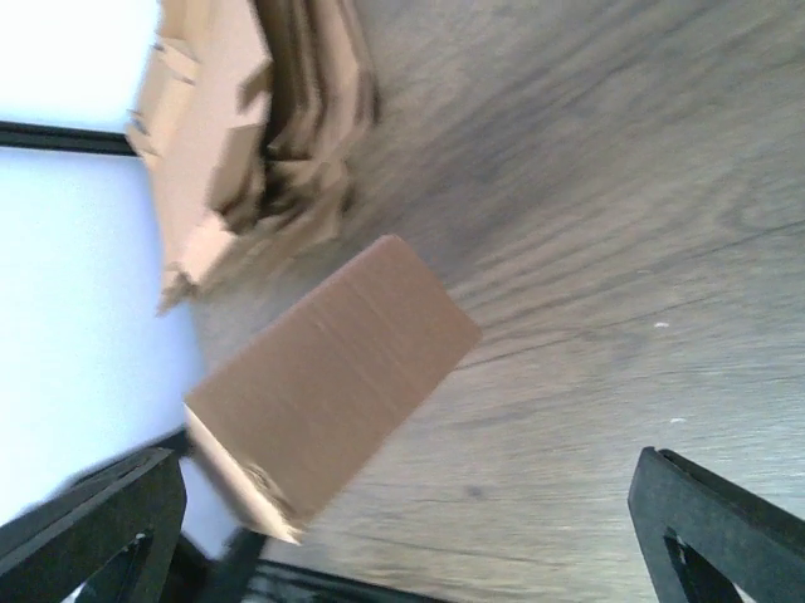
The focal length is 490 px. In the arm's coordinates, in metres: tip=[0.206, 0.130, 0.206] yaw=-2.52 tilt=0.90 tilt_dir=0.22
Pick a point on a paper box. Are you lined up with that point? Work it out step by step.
Paper box: pixel (286, 421)
Going straight down, the gripper lands at: (736, 341)
Offset right in the image: about -0.058 m
Offset up in the image: about -0.007 m
Image right, in the arm's axes = (cos(yaw), sin(yaw)) = (cos(-2.52), sin(-2.52)) = (-0.813, -0.582)
Image up, in the arm's axes = (-sin(yaw), cos(yaw)) = (0.582, -0.813)
Move = offset right * image right + offset up * image up = -0.058 * (-0.813, -0.582) + (-0.007) * (0.582, -0.813) = (0.043, 0.039) m
Target = tip + move = (0.206, 0.130) + (0.043, 0.039) = (0.249, 0.169) m
Distance to move = sqrt(0.043^2 + 0.039^2) = 0.058 m
Lined up (within 0.02 m)? 0.058 >= 0.02, so no
